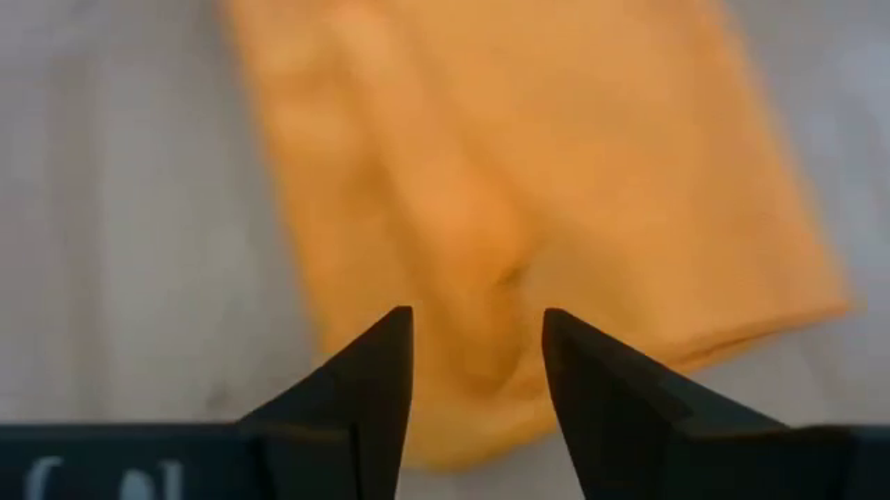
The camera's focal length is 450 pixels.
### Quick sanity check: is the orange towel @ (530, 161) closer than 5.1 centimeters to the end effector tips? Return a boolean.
false

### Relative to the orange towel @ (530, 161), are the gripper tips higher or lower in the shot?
lower

